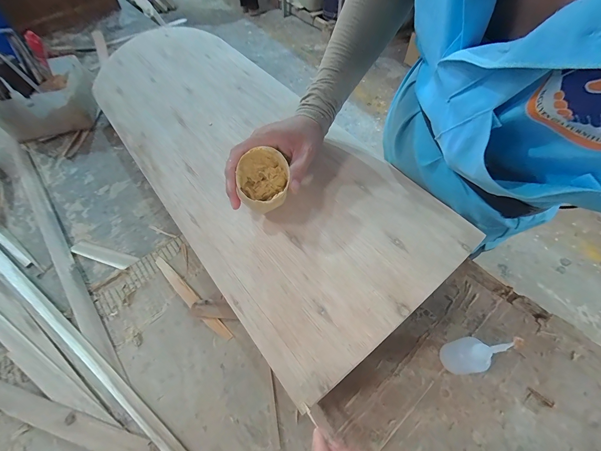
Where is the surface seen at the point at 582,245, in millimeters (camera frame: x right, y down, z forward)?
(1409, 102, 1335)

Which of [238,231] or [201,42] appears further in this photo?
[201,42]

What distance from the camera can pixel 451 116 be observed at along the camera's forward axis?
0.772 ft

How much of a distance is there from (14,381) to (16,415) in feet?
0.132

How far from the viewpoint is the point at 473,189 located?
335mm

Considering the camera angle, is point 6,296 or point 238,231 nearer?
point 238,231

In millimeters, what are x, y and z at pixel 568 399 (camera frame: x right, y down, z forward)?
(295, 191, 294)

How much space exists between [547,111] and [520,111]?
0.016 metres

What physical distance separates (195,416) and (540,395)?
0.379m

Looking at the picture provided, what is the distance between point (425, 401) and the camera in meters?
0.295

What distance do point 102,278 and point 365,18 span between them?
492 millimetres

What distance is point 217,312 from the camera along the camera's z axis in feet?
1.147

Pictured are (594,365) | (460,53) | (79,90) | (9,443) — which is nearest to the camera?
(460,53)

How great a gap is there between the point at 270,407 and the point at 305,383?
2.72 inches

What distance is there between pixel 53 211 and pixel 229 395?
1.437 feet

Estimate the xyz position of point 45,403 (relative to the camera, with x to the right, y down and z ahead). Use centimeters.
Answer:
(-28.0, 19.6, 29.4)

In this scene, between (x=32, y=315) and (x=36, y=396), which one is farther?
(x=32, y=315)

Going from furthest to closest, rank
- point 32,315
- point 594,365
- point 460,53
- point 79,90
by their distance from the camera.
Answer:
point 79,90 > point 32,315 > point 594,365 > point 460,53

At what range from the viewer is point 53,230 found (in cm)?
43.3

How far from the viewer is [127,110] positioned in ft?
1.583

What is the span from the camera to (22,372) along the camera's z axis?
316 millimetres

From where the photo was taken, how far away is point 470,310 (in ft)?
1.147

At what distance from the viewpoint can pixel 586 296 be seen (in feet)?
3.969
